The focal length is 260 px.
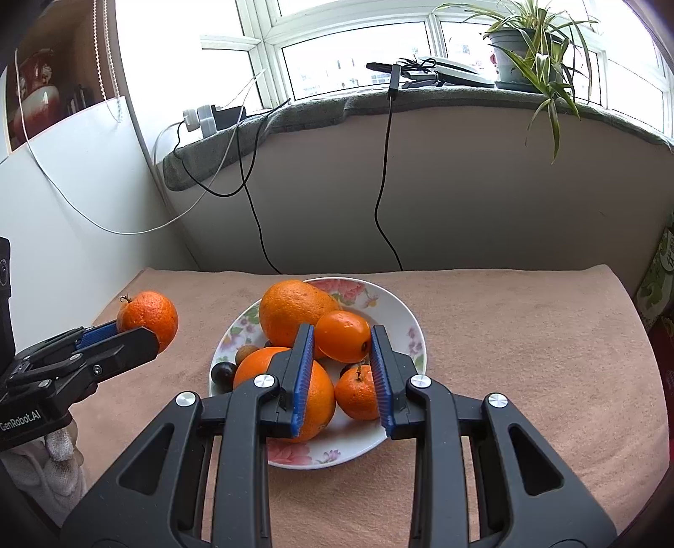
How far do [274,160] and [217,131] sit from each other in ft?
0.546

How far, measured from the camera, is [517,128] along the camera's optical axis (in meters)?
0.261

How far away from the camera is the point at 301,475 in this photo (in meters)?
0.140

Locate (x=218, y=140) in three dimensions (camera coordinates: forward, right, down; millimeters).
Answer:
(383, -212, -221)

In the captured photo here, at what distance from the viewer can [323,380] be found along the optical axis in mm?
151

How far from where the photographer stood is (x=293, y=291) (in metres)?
0.192

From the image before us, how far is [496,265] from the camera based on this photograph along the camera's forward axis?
1.317 feet

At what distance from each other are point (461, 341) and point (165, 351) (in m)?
0.333

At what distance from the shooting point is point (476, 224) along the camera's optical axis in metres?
0.367

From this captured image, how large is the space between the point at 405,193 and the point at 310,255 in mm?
208

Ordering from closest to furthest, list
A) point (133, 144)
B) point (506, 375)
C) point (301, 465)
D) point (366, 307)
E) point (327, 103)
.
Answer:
point (301, 465) < point (506, 375) < point (366, 307) < point (327, 103) < point (133, 144)

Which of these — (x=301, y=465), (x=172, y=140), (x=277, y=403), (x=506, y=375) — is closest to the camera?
(x=277, y=403)

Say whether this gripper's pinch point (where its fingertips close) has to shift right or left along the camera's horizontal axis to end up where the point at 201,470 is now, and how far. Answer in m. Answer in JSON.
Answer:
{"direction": "left", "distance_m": 0.041}

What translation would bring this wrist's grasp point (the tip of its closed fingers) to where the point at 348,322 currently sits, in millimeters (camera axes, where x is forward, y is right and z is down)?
(-14, 3, -11)

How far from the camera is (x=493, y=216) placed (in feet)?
1.151

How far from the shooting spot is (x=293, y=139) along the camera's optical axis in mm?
355

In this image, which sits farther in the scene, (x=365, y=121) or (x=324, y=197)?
(x=324, y=197)

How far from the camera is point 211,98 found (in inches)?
23.31

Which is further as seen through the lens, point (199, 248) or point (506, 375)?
point (199, 248)

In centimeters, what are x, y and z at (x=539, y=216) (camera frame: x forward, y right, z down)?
(32.5, 32.9, -8.0)

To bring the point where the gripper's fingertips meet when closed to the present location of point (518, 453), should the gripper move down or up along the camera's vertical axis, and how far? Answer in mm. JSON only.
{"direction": "down", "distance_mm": 17}

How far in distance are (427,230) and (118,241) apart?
1.959ft

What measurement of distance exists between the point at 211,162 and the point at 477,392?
1.665 feet

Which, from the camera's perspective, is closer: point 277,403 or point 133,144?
point 277,403

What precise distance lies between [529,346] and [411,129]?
29.8cm

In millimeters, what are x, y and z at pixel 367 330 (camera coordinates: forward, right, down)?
(115, 13, 29)

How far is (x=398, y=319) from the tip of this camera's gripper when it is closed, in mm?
91
